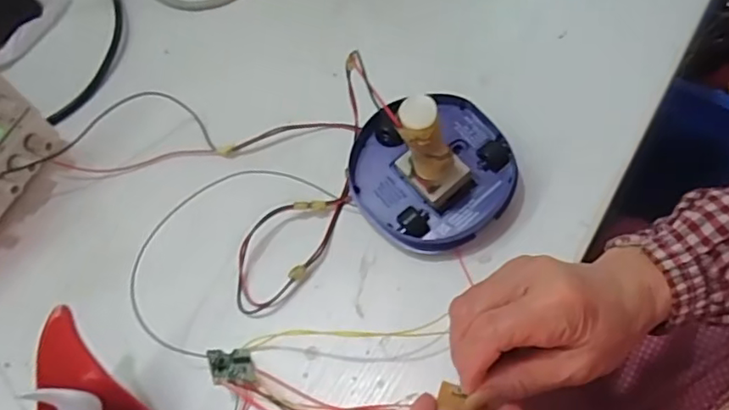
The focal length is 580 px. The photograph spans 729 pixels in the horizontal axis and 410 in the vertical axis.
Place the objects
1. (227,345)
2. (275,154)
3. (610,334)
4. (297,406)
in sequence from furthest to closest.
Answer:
(275,154) > (227,345) > (297,406) > (610,334)

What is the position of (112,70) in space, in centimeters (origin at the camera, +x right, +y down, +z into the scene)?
(-21.4, -11.7, 51.8)

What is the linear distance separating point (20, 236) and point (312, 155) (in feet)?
0.703

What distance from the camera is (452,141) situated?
396 mm

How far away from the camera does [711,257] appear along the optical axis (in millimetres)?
307

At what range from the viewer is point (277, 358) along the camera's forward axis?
367 mm

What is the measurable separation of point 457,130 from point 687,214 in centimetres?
15.7

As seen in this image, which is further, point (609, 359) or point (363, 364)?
point (363, 364)

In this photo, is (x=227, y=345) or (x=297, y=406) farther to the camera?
(x=227, y=345)

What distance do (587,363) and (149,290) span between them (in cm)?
27.9

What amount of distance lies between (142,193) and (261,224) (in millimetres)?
107

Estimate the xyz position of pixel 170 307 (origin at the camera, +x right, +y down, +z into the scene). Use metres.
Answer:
(-0.124, 0.066, 0.400)

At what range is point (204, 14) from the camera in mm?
534

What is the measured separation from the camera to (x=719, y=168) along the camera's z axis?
0.582 metres

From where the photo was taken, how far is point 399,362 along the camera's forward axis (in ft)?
1.155

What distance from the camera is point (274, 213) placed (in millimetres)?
403

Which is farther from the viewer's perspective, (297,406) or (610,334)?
(297,406)

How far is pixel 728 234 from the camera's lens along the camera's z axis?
30.7cm

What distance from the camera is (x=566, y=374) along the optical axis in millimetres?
291

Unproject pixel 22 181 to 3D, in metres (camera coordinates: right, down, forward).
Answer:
(-0.238, -0.018, 0.438)

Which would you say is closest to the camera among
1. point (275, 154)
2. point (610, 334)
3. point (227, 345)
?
point (610, 334)

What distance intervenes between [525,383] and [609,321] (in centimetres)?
5.4

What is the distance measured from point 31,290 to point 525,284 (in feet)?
1.101
